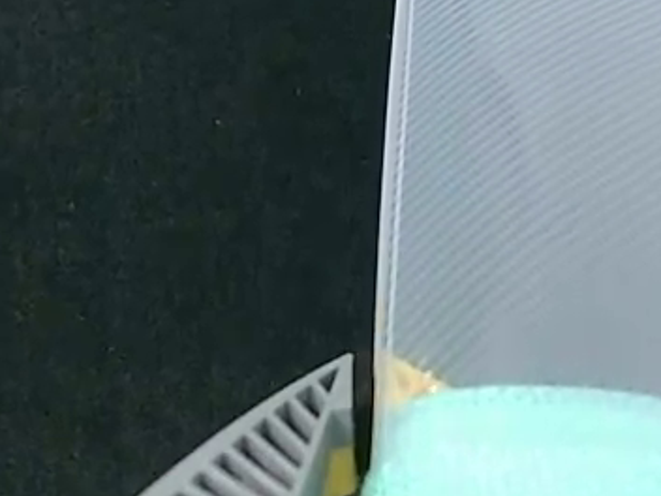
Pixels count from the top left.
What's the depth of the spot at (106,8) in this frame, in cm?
approx. 21.0 cm

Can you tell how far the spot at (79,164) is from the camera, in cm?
approx. 21.3 cm

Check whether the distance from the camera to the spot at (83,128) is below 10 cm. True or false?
false

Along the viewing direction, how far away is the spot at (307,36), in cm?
approx. 20.6 cm

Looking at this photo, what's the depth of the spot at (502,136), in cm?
approx. 21.1 cm

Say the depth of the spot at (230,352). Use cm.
approx. 21.4 cm

